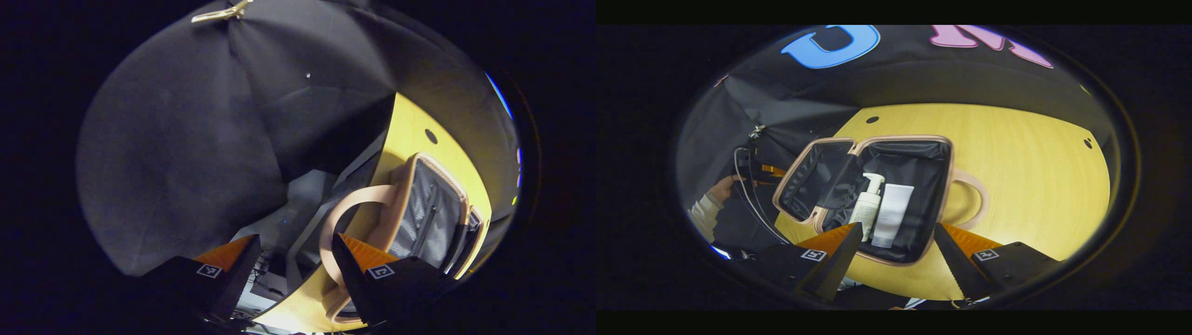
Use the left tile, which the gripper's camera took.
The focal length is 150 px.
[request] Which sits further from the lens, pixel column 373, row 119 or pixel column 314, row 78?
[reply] pixel column 373, row 119
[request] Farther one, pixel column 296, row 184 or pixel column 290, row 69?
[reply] pixel column 296, row 184
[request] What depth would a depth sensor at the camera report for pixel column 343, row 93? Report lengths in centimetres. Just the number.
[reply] 43.2
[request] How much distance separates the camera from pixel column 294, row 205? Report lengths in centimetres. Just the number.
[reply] 104.0
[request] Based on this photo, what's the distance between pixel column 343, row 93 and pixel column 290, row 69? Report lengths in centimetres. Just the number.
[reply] 22.6
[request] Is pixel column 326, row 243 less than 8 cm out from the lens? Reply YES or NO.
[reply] NO
